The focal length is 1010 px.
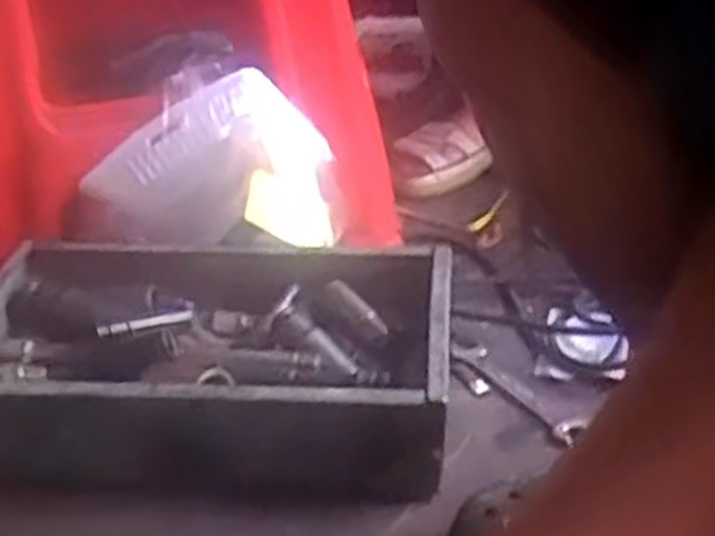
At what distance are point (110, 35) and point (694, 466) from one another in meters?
0.937

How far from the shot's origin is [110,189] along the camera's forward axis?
2.668ft

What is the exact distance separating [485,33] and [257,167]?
1.516 ft

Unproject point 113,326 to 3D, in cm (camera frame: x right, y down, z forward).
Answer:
(-18.1, 4.4, 77.1)

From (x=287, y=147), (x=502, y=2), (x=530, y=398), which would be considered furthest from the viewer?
(x=287, y=147)

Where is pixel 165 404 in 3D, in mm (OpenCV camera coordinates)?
(-119, 86, 645)

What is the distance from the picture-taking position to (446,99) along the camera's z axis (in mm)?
1213

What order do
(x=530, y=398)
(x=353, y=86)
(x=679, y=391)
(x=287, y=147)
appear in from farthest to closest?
(x=353, y=86), (x=287, y=147), (x=530, y=398), (x=679, y=391)

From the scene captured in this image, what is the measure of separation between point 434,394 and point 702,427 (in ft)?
1.125

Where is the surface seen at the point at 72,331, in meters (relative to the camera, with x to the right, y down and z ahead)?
(-0.215, 0.048, 0.792)

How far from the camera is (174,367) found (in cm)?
72.9

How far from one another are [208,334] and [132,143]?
0.523 feet

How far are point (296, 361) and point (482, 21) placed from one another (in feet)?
1.331

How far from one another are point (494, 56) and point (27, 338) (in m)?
0.512

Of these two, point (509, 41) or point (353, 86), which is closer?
point (509, 41)

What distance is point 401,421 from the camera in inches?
25.17

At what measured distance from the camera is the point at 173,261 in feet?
2.669

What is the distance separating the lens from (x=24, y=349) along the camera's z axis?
30.90 inches

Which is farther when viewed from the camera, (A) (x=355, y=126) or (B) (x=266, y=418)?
(A) (x=355, y=126)

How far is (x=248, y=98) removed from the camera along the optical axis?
797mm

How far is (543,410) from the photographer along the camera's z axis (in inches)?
28.96

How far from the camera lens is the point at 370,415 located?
0.638 meters

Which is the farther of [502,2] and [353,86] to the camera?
[353,86]
